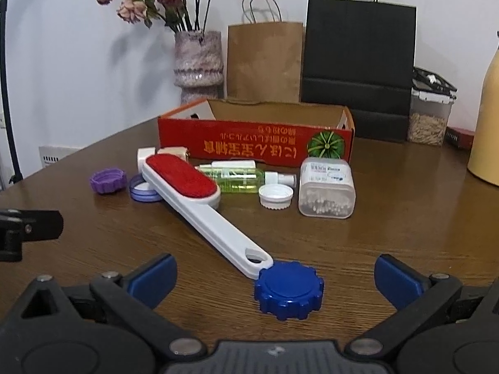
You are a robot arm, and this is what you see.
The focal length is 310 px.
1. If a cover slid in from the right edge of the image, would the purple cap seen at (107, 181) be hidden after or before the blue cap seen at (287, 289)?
after
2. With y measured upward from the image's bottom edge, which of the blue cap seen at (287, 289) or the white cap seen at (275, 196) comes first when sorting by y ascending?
the blue cap
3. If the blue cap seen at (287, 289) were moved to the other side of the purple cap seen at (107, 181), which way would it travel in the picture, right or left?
left
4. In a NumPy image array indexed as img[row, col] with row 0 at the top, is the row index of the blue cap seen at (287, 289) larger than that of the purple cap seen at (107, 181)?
yes
